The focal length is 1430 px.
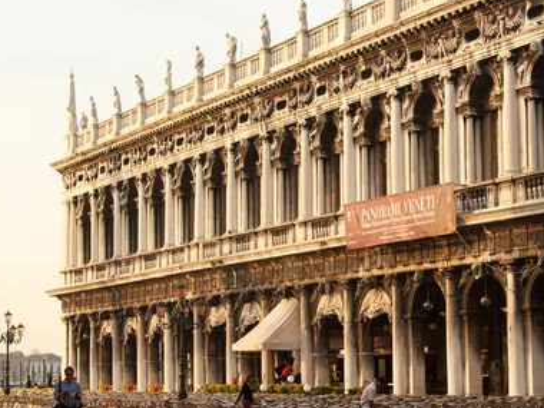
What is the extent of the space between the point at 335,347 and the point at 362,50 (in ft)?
34.0

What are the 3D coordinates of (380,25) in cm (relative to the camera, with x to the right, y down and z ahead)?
(338, -560, 4457)

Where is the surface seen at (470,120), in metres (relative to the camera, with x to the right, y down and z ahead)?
(5.70, -2.39, 40.86)

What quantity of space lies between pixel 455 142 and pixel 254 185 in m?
13.6

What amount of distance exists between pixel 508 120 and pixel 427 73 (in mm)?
4173

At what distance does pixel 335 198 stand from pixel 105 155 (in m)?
19.1

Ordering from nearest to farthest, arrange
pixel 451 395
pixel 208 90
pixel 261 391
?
pixel 451 395
pixel 261 391
pixel 208 90

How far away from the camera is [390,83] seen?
145 ft

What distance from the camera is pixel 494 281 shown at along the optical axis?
132 ft

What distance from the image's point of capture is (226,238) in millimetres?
53456

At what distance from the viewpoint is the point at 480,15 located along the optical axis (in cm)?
4001

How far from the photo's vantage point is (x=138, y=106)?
62139 millimetres

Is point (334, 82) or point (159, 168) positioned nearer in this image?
point (334, 82)

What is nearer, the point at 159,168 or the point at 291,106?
the point at 291,106

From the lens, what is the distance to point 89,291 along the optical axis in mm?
65479

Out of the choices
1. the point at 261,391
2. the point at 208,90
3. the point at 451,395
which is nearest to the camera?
the point at 451,395

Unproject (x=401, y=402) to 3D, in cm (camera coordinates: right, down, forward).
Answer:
(304, 468, 3339)

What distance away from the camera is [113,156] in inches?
2515

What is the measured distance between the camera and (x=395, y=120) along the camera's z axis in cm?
4377

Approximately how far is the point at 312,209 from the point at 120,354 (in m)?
17.5

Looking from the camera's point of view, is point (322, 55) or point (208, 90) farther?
point (208, 90)

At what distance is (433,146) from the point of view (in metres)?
43.3

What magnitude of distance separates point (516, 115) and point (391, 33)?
240 inches
